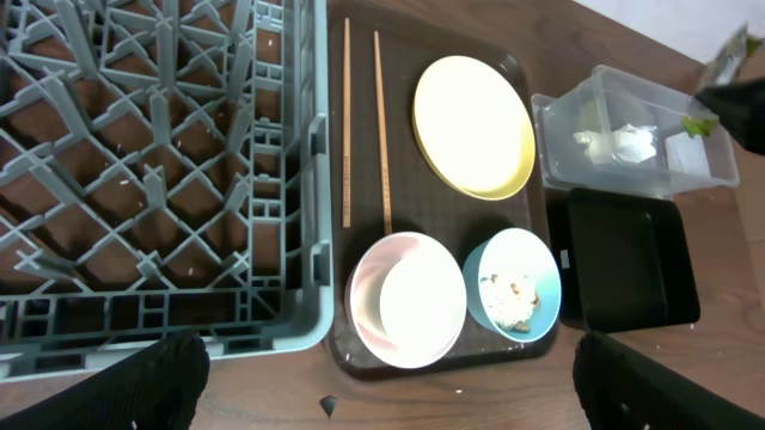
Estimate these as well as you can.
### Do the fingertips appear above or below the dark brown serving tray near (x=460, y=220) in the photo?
Below.

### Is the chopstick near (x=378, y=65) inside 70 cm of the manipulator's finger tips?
Yes.

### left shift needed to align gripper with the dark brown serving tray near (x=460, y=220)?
No.

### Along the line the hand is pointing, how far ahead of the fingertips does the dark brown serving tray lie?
33.4 cm.

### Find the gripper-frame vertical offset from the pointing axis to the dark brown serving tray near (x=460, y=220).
Down by 13.2 cm.

